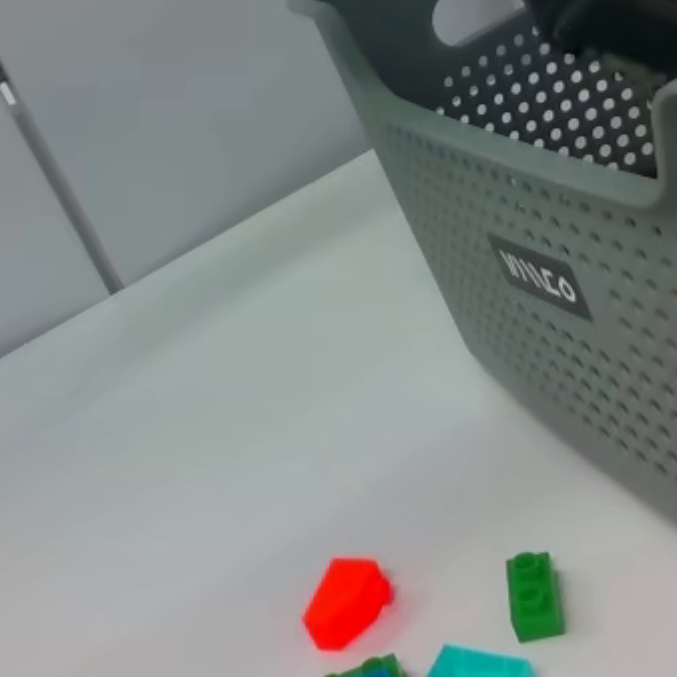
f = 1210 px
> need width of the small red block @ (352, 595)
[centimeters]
2.4cm
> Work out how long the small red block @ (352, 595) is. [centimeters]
3.6cm
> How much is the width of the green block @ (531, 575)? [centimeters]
1.7cm
